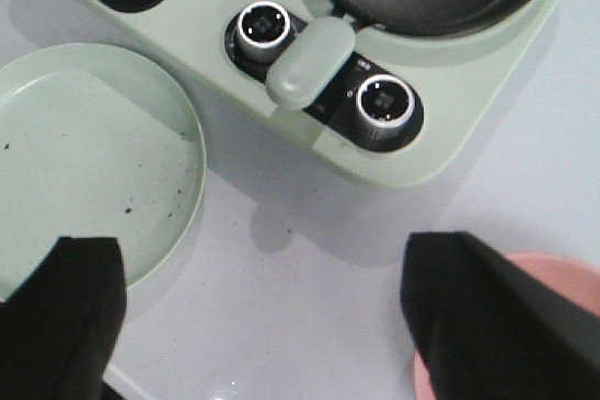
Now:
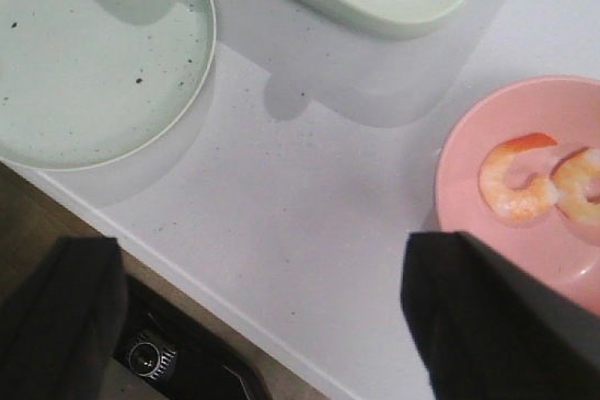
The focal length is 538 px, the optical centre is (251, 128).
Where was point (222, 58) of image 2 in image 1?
[211, 188]
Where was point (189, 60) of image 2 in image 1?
[179, 191]
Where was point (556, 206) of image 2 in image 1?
hidden
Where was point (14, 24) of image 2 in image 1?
[6, 146]
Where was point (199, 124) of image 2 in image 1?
[186, 257]
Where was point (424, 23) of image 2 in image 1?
[406, 186]
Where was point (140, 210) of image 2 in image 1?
[126, 347]
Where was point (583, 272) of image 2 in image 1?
out of view
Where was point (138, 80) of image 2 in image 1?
[127, 210]
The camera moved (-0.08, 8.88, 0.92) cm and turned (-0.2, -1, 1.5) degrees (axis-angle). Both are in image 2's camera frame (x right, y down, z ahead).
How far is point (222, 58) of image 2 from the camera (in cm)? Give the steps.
Same point in image 1: (211, 188)
Lens distortion: small
With the camera's turn undone = (211, 188) rotated by (0.2, 1, -1.5) degrees = (222, 187)
Disparity in y = 187 - 58 = 129 px
Pixels from centre = 187 - 128 = 59 px
Depth = (focal length * move down - pixels from centre * move ahead) / disparity = (538 * 8.88 - 59 * 0.92) / 129 = (4777.44 - 54.28) / 129 = 4723.16 / 129 = 36.6 cm
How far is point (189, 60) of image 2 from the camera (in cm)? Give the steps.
Same point in image 1: (179, 191)
Lens distortion: small
With the camera's turn undone = (179, 191) rotated by (0.2, 1, -1.5) degrees = (190, 191)
Disparity in y = 191 - 60 = 131 px
Pixels from centre = 191 - 128 = 63 px
Depth = (focal length * move down - pixels from centre * move ahead) / disparity = (538 * 8.88 - 63 * 0.92) / 131 = (4777.44 - 57.96) / 131 = 4719.48 / 131 = 36.0 cm
